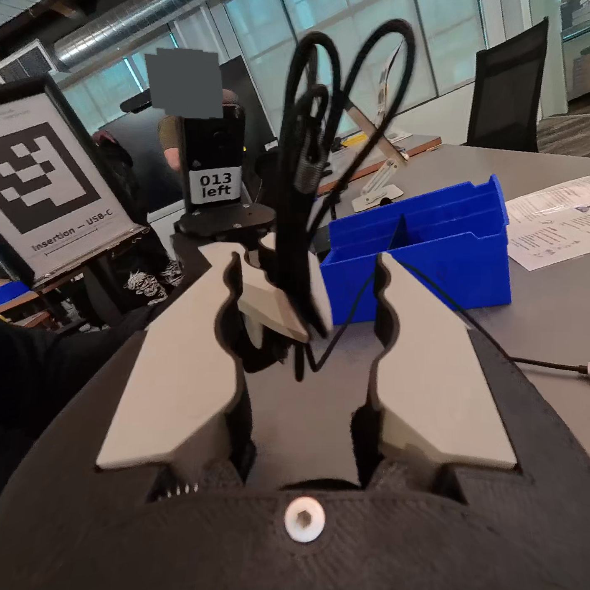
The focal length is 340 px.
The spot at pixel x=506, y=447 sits 6 cm from the camera.
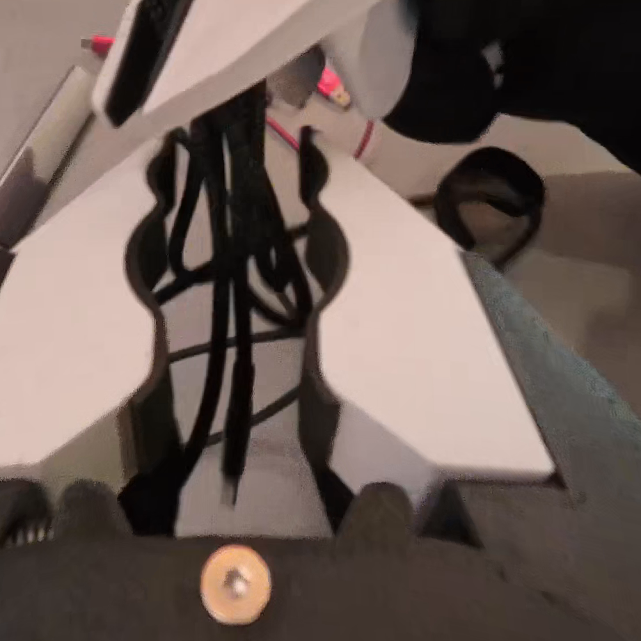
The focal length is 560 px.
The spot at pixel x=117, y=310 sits 8 cm from the camera.
